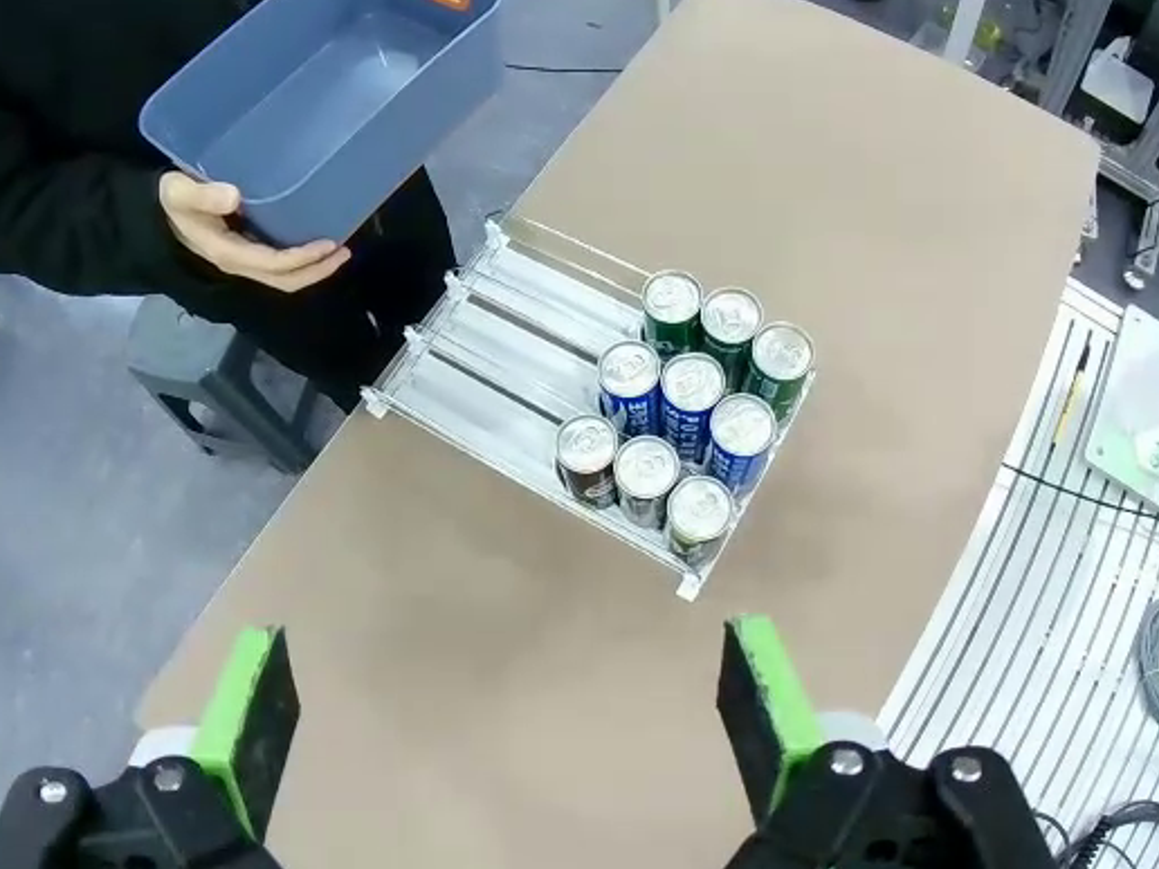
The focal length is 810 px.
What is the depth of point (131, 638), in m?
1.69
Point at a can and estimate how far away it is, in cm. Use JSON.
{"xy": [648, 463], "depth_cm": 62.8}
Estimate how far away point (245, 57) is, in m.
0.63
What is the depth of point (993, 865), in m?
0.07
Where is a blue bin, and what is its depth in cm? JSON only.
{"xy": [329, 93], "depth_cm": 68.0}
